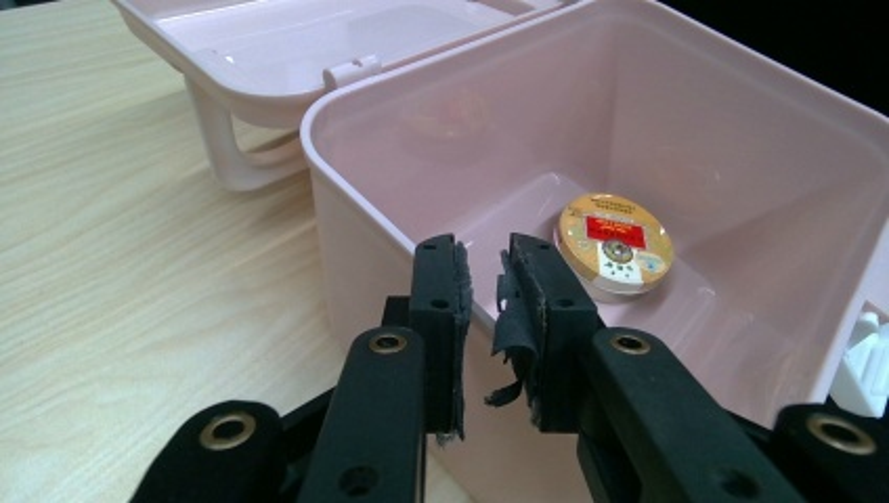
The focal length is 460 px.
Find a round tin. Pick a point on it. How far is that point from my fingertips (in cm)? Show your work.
Where the fingertips would meet: at (485, 277), depth ≈ 11.2 cm
Round tin: at (613, 239), depth ≈ 26.8 cm
Forward = object depth − fingertip depth = 26.8 − 11.2 = 15.6 cm
Right of the fingertips ≈ 9.0 cm
Down from the fingertips ≈ -1.3 cm
Straight-line distance = √(forward² + right² + down²) = √(15.6² + 9.0² + (-1.3)²) = 18.1 cm
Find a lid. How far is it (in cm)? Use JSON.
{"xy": [269, 47], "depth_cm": 24.2}
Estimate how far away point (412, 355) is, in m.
0.069
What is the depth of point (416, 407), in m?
0.058
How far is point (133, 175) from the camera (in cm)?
27.8
